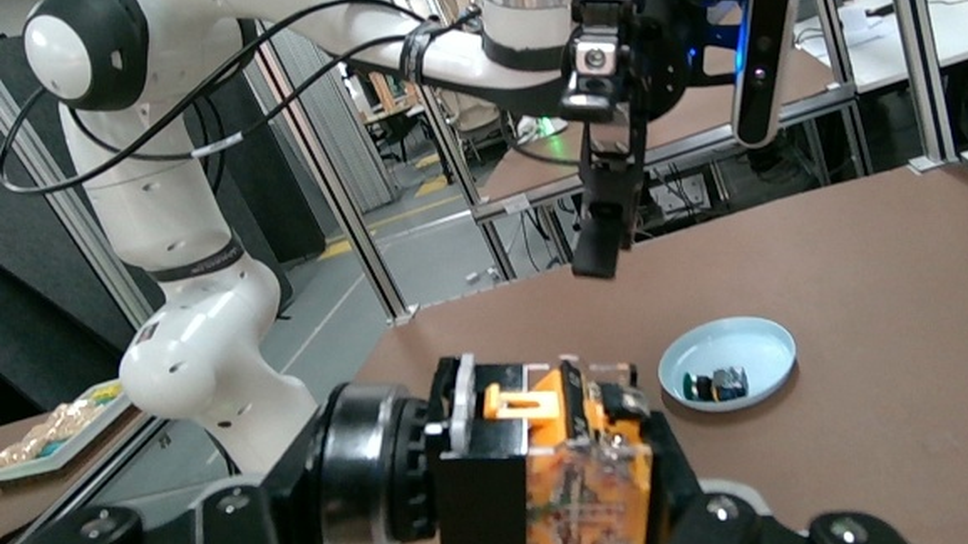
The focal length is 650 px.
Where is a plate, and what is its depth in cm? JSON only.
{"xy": [749, 342], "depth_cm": 89.2}
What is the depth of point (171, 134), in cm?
61.7
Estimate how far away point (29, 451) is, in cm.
146.2
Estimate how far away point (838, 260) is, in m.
1.02
